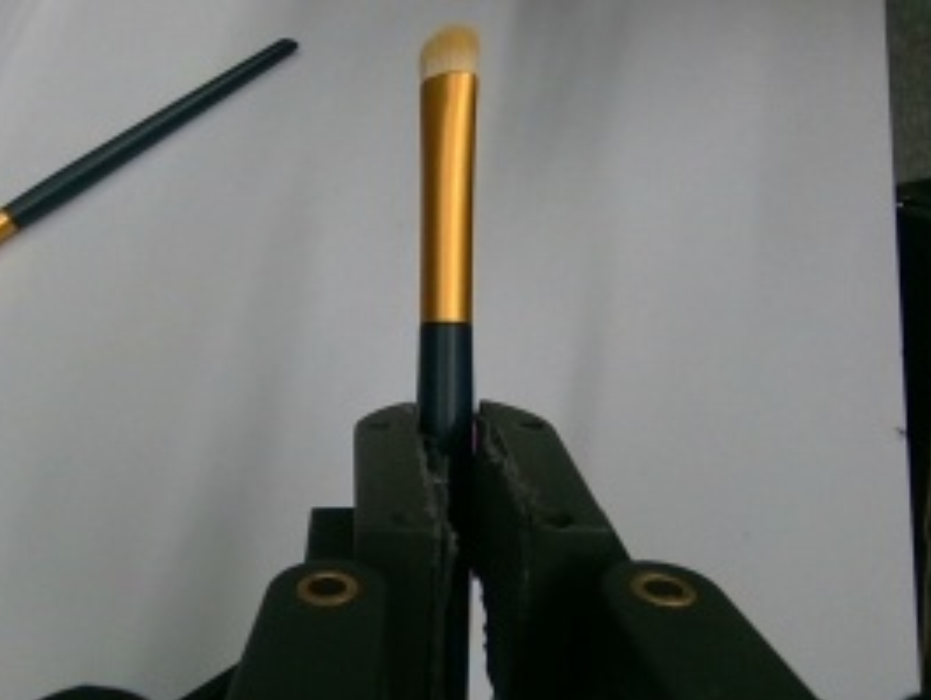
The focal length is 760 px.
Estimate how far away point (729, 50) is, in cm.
25.9
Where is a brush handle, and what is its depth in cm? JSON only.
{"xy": [110, 155], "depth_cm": 23.0}
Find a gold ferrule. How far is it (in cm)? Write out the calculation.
Location: (449, 89)
Edges: (448, 75), (448, 320)
Apparent span = 320 - 75 = 245 px
Actual span ≈ 3.0 cm
Depth = focal length · actual span / apparent span = 760 · 3.0 / 245 = 9.3 cm
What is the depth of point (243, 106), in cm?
24.4
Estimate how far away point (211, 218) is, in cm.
22.9
